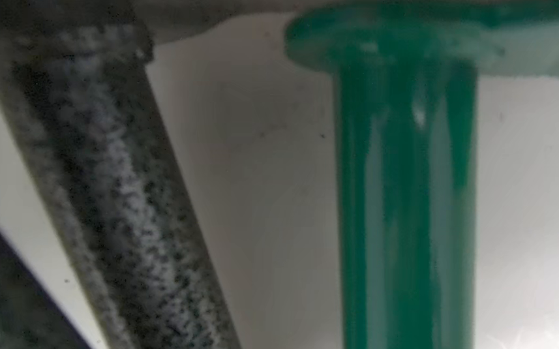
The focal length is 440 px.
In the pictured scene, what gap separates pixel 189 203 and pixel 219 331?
0.074 ft

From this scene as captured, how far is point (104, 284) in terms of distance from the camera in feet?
0.259

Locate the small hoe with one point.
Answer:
[406, 257]

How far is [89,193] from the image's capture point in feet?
0.253

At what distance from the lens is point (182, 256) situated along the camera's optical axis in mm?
81

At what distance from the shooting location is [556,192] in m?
0.080

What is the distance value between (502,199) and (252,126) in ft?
0.177

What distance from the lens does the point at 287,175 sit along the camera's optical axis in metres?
0.097

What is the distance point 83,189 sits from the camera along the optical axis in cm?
7.7

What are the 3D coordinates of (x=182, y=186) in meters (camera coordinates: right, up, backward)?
(-0.016, -0.003, -0.085)

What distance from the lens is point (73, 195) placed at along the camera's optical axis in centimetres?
7.8

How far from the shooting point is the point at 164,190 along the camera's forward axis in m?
0.081

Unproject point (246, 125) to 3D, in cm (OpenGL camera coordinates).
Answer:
(-0.5, 0.9, -9.8)
